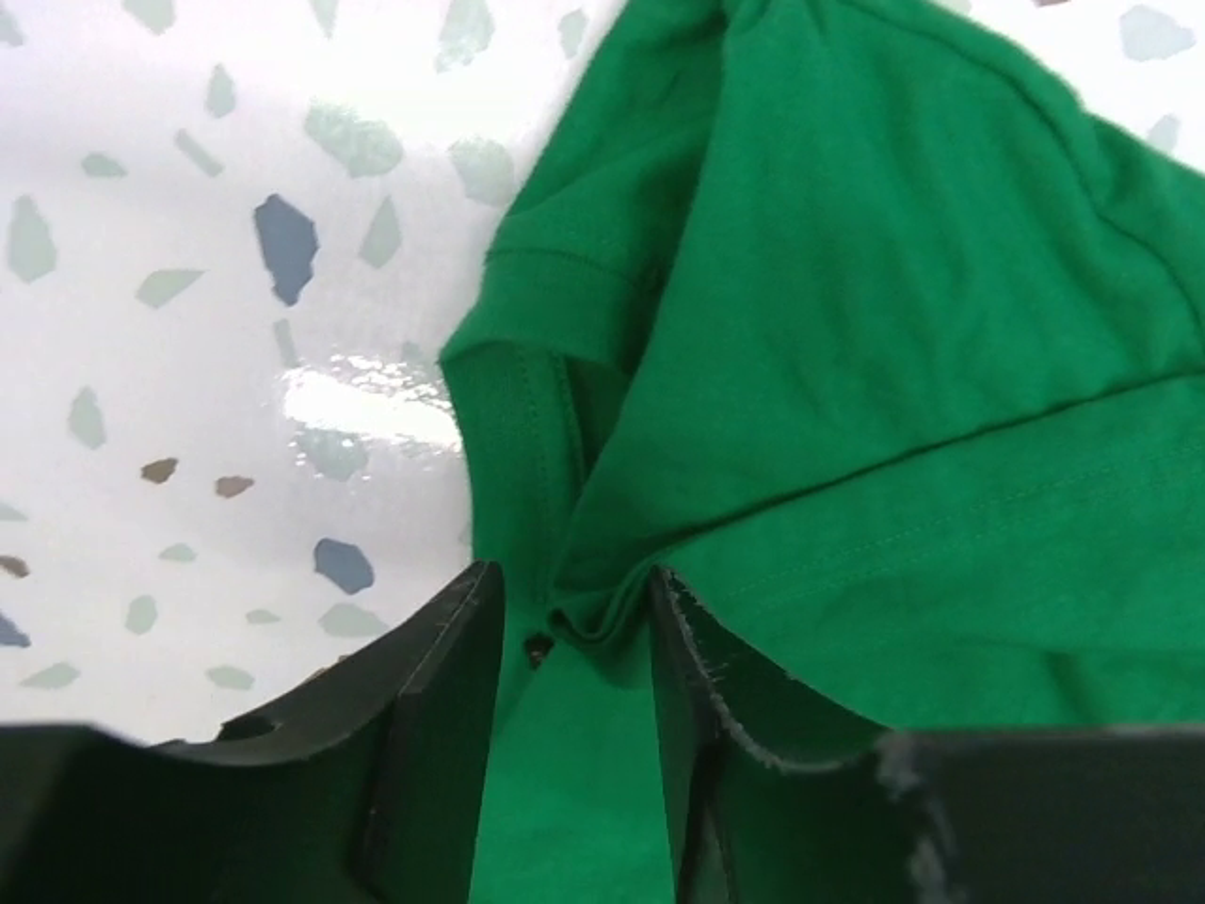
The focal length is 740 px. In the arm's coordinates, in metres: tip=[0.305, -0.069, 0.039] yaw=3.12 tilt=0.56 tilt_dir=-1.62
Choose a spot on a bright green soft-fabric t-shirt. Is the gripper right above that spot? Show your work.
Bright green soft-fabric t-shirt: pixel (831, 338)
Where the gripper would land: (575, 551)
Offset right in the image ≈ 0.050 m
Offset up in the image ≈ 0.048 m
Image right, in the arm's axes = (cos(yaw), sin(yaw)) = (cos(3.12), sin(3.12)) = (-1.000, 0.022)
Image up, in the arm's axes = (-sin(yaw), cos(yaw)) = (-0.022, -1.000)
Move = offset right × image right + offset up × image up = 0.050 × (-1.000, 0.022) + 0.048 × (-0.022, -1.000) = (-0.051, -0.047) m
Goal = tip + move = (0.305, -0.069) + (-0.051, -0.047) = (0.254, -0.116) m
Length of the move = √((-0.051)² + (-0.047)²) = 0.069 m
Lined up (within 0.02 m)? 0.069 ≥ 0.02, so no
